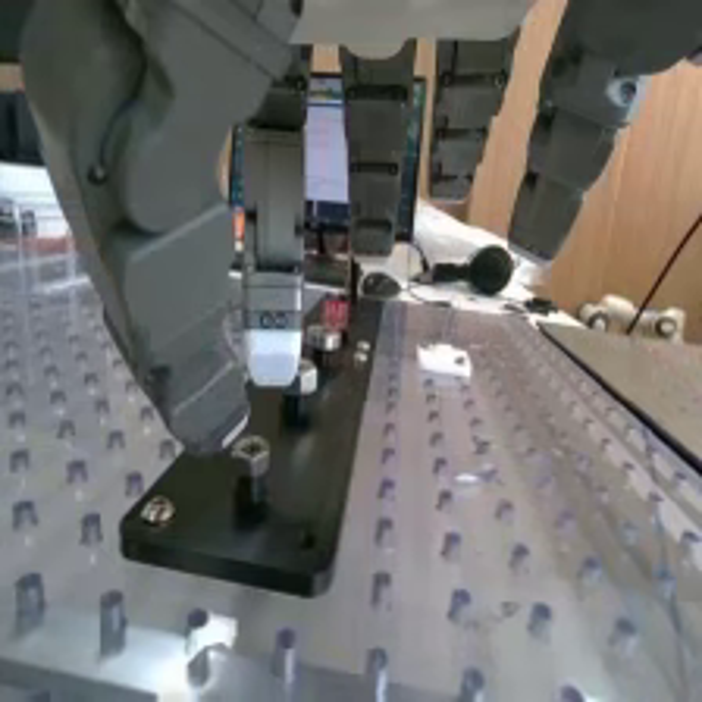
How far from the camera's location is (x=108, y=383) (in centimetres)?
24.0

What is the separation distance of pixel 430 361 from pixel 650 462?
0.145 meters

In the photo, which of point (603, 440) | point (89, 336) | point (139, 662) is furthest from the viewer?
point (89, 336)

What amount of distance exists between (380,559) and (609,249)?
3.016m

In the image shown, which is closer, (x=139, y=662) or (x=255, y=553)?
(x=139, y=662)

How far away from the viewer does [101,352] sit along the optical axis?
0.281m

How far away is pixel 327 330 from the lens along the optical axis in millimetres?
288

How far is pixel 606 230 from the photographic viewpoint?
8.657ft

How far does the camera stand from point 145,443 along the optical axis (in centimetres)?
19.2

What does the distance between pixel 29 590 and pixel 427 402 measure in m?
0.202

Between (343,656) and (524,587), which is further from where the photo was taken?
(524,587)

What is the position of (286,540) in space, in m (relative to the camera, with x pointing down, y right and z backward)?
(0.046, -0.022, -0.137)

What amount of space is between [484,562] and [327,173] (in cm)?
112.6

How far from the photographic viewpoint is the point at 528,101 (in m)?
2.519

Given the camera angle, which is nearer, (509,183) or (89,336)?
(89,336)

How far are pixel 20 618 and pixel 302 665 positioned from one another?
7.5 cm

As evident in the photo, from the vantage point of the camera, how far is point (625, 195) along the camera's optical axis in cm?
261.8

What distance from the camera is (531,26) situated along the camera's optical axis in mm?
2468

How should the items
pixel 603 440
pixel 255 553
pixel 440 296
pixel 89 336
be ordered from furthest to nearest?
pixel 440 296 → pixel 89 336 → pixel 603 440 → pixel 255 553

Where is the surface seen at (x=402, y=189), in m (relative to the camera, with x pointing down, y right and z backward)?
(-0.321, 0.126, -1.145)

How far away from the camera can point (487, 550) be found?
0.155 metres

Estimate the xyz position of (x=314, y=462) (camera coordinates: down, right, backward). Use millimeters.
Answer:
(35, -17, -179)

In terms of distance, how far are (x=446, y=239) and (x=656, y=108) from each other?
222.9 centimetres
